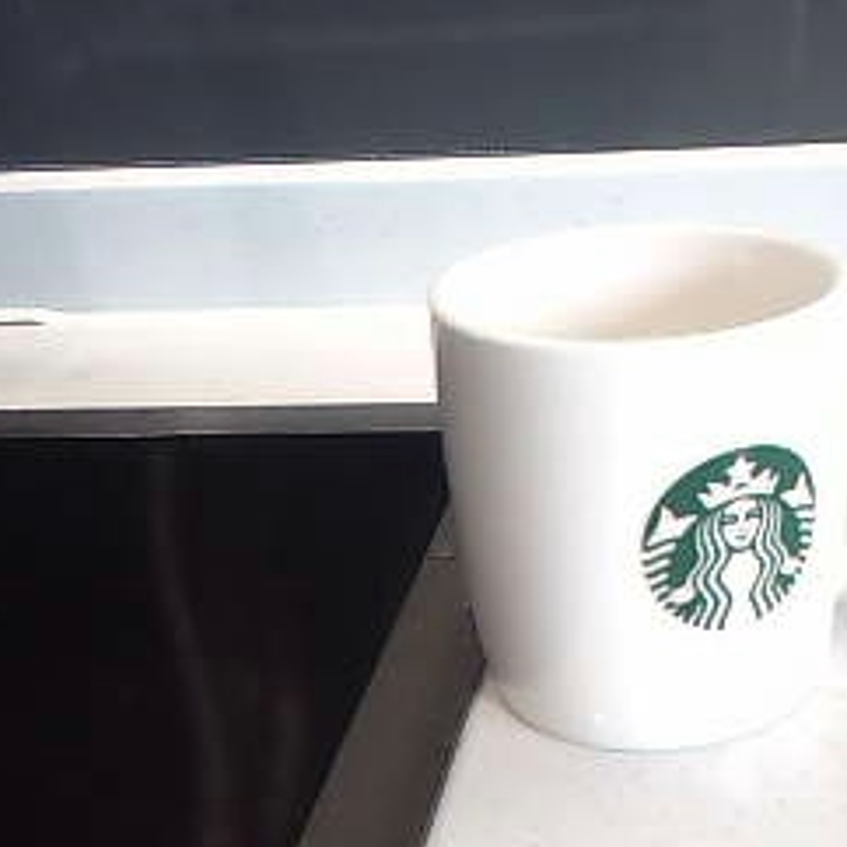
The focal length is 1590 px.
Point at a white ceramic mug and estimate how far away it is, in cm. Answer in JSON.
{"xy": [645, 390], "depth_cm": 28.8}
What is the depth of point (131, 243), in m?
0.609
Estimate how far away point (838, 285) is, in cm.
31.2
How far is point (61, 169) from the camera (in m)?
0.615
